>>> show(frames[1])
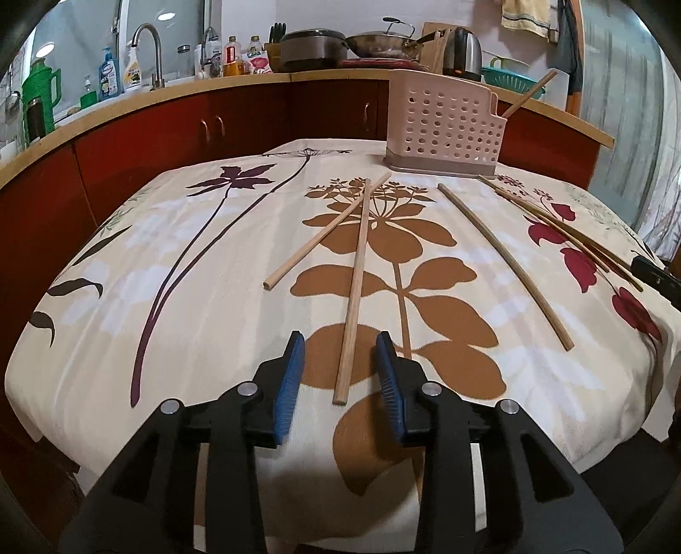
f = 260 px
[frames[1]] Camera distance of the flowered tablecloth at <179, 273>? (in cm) 17.2 cm
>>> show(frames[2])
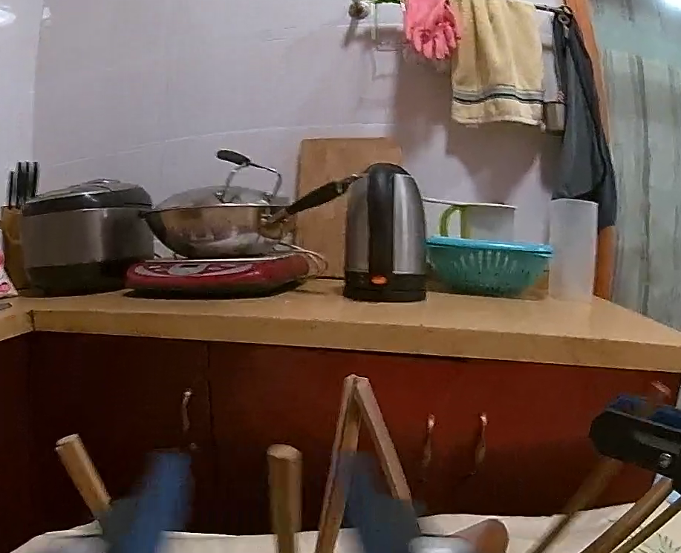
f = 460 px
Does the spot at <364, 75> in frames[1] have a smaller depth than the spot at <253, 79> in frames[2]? Yes
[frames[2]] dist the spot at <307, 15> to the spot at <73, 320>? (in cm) 98.7 cm
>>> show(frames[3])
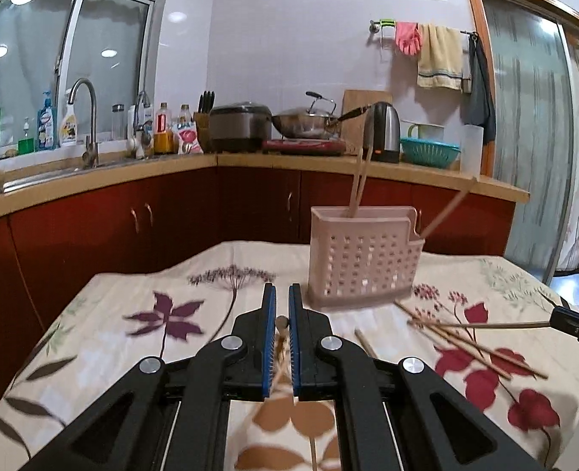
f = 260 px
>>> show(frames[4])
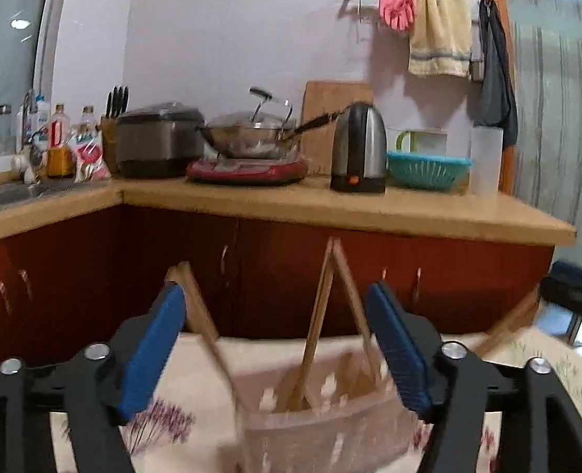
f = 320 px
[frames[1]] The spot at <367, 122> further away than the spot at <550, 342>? Yes
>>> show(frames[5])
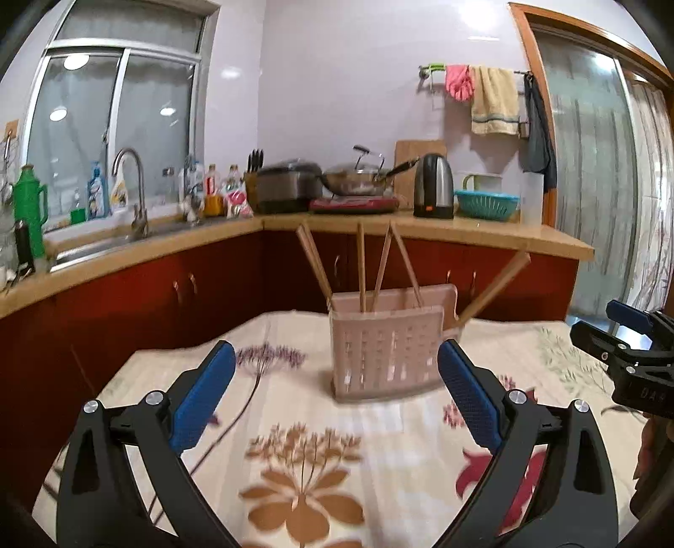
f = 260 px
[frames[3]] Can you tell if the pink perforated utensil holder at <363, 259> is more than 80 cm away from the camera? No
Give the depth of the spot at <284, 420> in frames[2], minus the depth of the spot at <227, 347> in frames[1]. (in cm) 49.5 cm
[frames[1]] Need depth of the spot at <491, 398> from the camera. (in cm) 10.3 cm
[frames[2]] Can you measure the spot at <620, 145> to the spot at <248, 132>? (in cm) 116.5 cm
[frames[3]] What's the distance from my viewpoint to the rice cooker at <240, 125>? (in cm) 104.5 cm
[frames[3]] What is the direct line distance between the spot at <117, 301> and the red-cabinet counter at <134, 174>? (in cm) 41.6 cm
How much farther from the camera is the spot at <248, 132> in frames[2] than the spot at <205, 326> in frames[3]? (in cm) 83.9 cm
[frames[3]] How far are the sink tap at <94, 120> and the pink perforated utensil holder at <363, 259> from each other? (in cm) 113.8 cm
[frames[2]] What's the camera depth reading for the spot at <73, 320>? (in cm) 66.0 cm
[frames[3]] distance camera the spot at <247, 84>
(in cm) 140.1 cm
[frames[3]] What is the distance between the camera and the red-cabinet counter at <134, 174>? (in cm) 62.8 cm
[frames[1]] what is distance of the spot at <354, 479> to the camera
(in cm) 8.0 cm
